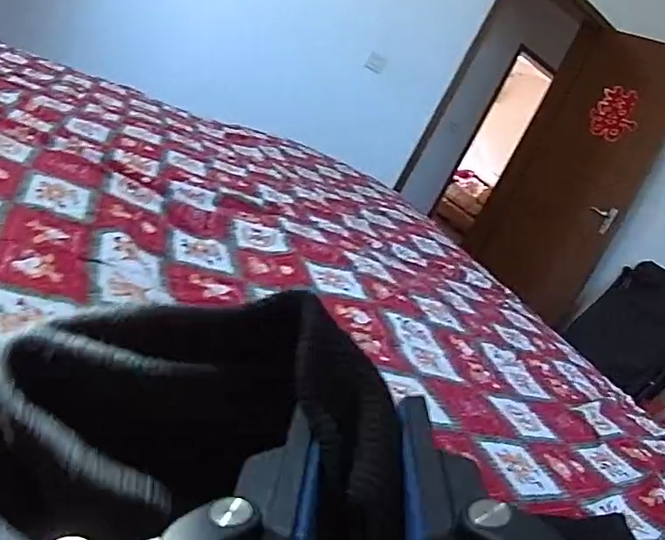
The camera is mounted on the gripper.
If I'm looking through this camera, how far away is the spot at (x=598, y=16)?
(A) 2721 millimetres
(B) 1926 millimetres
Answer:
A
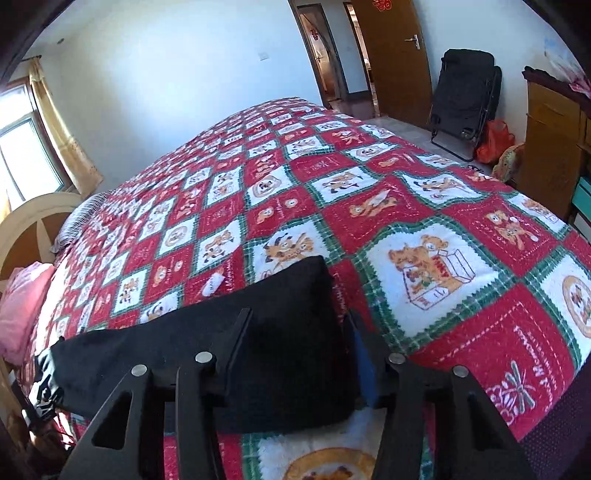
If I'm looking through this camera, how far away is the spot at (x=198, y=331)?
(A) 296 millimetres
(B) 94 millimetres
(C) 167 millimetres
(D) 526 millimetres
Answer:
C
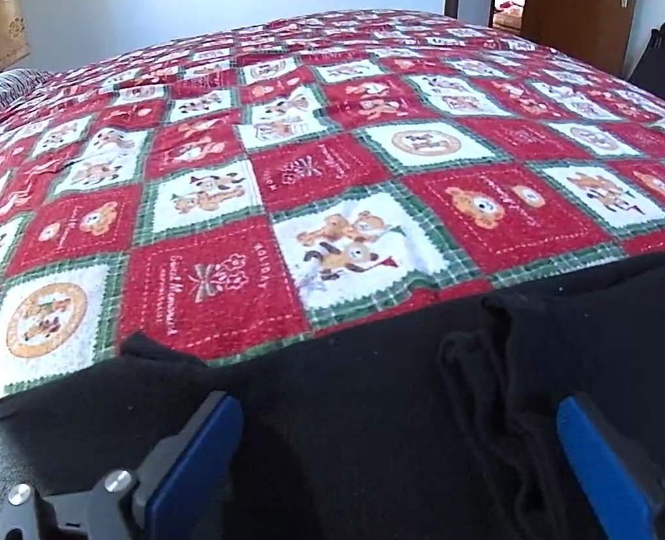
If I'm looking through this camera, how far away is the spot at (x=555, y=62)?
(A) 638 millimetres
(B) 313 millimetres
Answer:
A
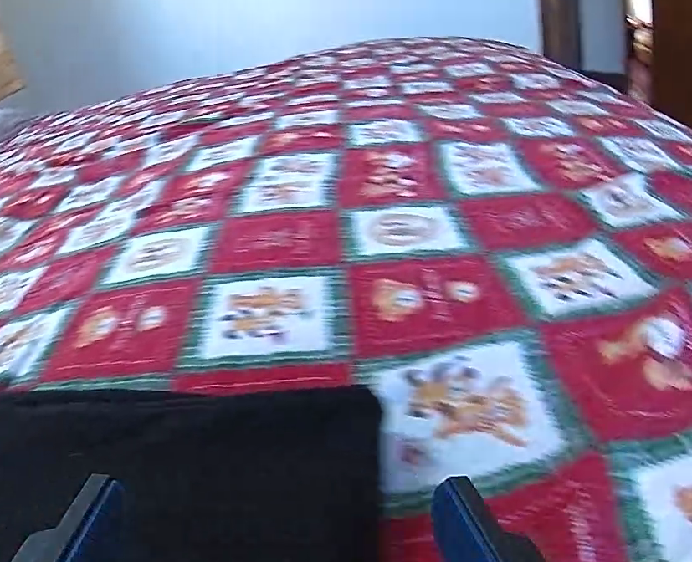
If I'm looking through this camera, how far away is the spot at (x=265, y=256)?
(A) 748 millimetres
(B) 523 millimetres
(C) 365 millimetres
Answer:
C
